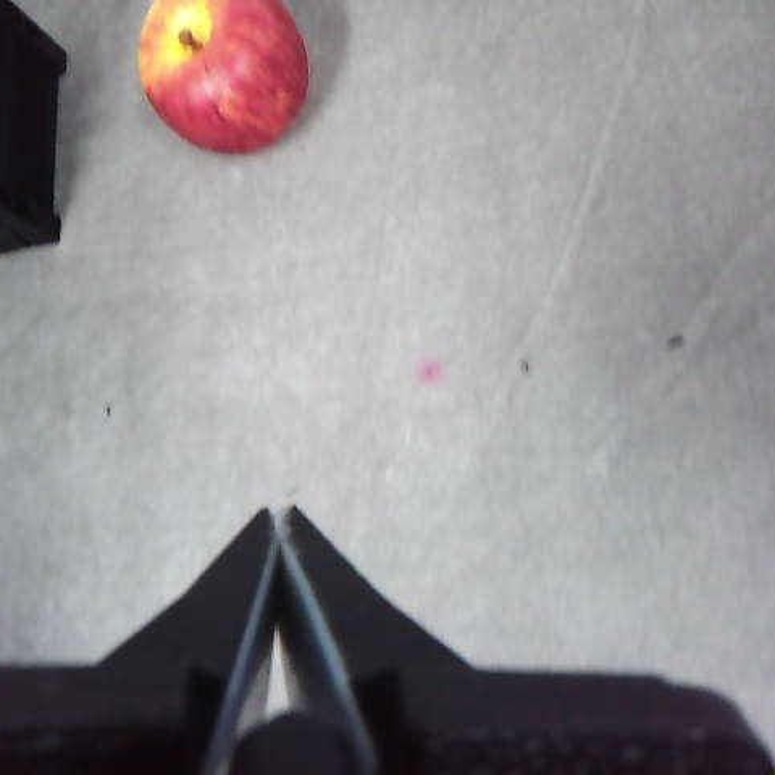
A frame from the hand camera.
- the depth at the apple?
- From where the picture was taken, the apple is about 302mm away.
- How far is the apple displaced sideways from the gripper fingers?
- With respect to the gripper tips, the lateral displacement of the apple is 23mm to the left.
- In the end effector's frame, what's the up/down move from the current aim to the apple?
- In the wrist camera image, the vertical offset of the apple from the gripper's pointing line is 87mm up.
